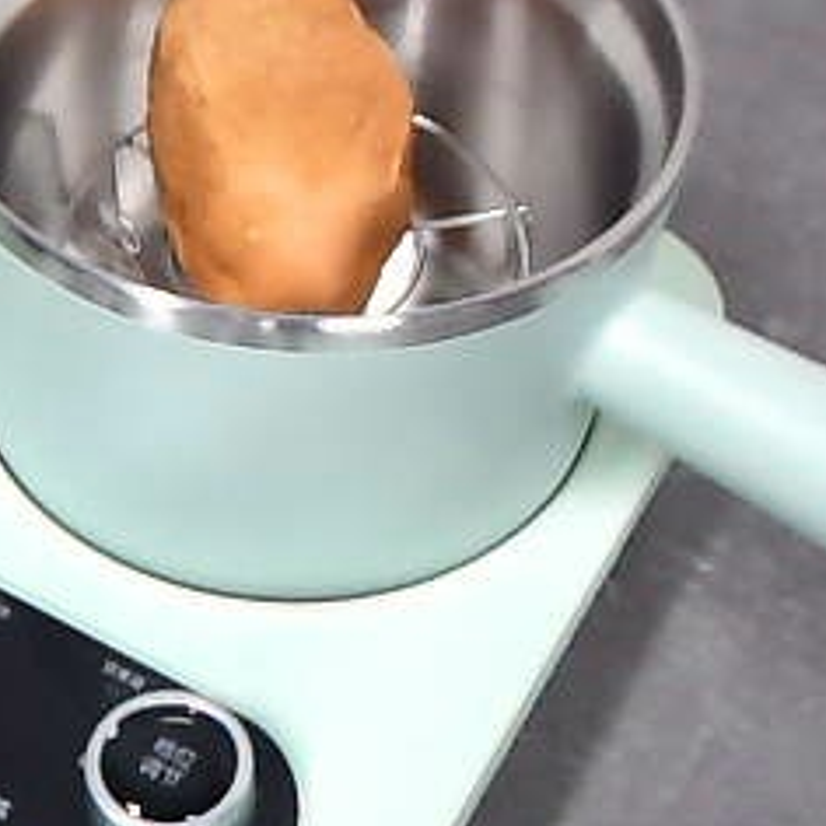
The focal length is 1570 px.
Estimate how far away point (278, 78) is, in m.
0.312
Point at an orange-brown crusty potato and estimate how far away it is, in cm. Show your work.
Position in the image: (281, 127)
Edges: (148, 129), (414, 129)
Span in pixels = 414 - 148 = 266 px
True span ≈ 5.4 cm
Distance = focal length * true span / span in pixels = 1570 * 5.4 / 266 = 31.9 cm
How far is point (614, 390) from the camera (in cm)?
31.5
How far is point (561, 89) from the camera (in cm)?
35.1
